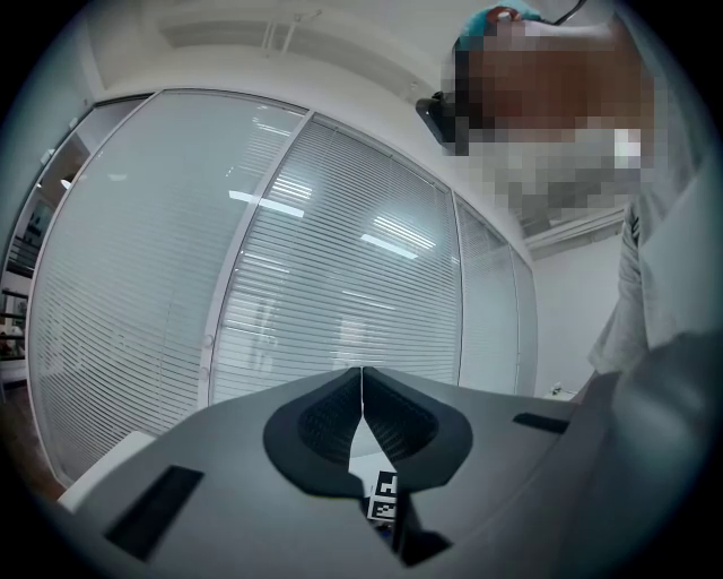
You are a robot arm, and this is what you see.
depth at the point at [266, 382]	458 millimeters.
the point at [277, 314] depth value	514 millimeters.
distance between the point at [364, 196] and the point at [394, 164]	421 millimeters.
the point at [353, 295] vs the point at [394, 164] farther	The point at [394, 164].
the point at [353, 295]–the point at [226, 195] distance	597 millimeters.
closer to camera (the point at [488, 156] vs the point at [226, 195])	The point at [226, 195].
the point at [364, 196] depth estimate	756 millimeters.
